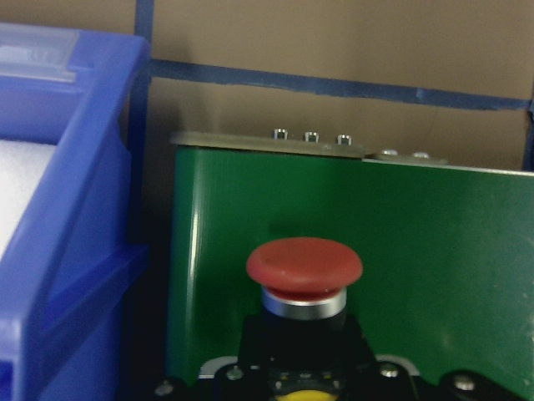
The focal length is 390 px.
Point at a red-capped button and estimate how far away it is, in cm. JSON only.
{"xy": [304, 267], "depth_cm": 13.2}
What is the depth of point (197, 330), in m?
0.17
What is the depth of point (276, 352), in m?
0.13
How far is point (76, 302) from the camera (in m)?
0.13
